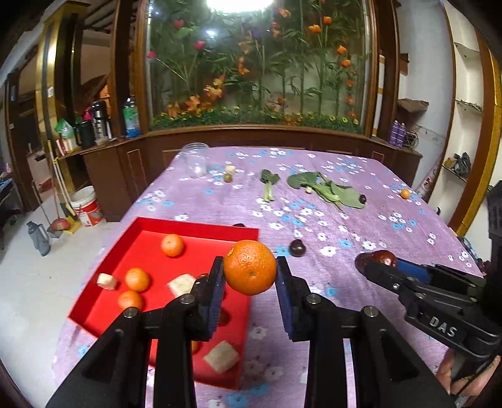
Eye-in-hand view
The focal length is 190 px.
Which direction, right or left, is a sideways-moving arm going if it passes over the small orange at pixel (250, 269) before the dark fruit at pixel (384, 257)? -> right
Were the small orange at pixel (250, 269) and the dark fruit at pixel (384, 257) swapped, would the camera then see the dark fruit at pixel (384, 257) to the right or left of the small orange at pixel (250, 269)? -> left
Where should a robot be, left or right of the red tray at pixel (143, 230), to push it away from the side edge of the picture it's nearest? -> left
